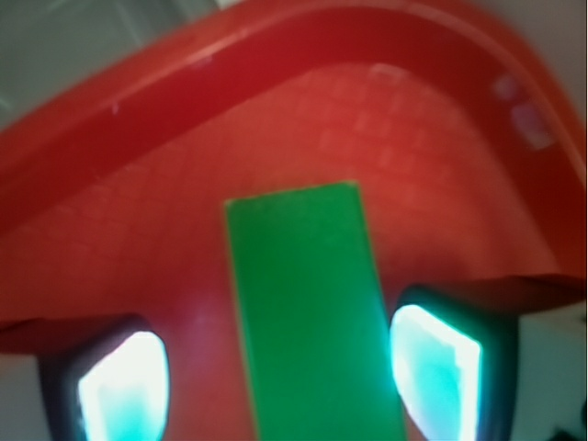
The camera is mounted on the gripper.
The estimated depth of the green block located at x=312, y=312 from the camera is 5.9 cm.
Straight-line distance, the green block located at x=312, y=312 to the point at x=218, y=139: 5.0 cm.
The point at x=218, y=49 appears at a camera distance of 6.8 cm.
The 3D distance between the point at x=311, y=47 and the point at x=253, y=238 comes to 5.3 cm.
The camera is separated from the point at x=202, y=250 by 7.5 cm.
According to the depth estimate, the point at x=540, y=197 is 7.4 cm from the camera.
